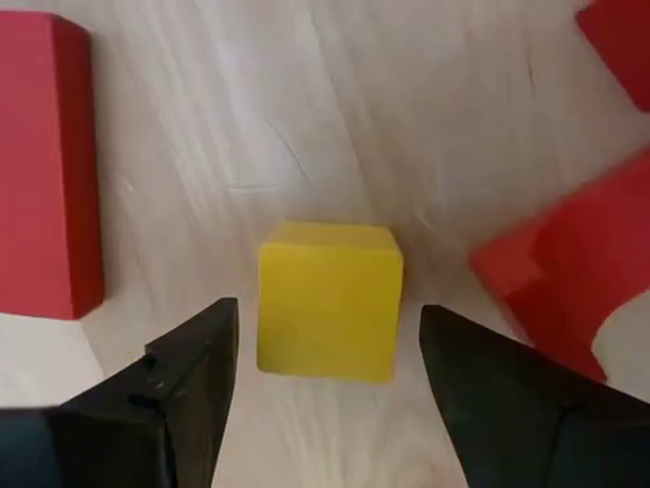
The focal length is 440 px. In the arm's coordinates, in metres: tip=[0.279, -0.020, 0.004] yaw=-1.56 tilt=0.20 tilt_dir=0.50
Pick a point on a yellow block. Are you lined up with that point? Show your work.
Yellow block: pixel (328, 298)
Spot straight below the gripper: (342, 325)
Gap right in the picture ≈ -0.003 m
Gap up in the picture ≈ 0.012 m
Picture right, in the arm's axes = (cos(yaw), sin(yaw)) = (cos(-1.56), sin(-1.56)) = (0.011, -1.000)
Picture up, in the arm's axes = (-sin(yaw), cos(yaw)) = (1.000, 0.011)
Move = gap right * picture right + gap up * picture up = -0.003 * (0.011, -1.000) + 0.012 * (1.000, 0.011) = (0.012, 0.003) m
Target = tip + move = (0.279, -0.020) + (0.012, 0.003) = (0.291, -0.017) m
Distance to move = sqrt(0.012^2 + 0.003^2) = 0.012 m
Lined up (within 0.02 m)? 0.012 < 0.02, so yes
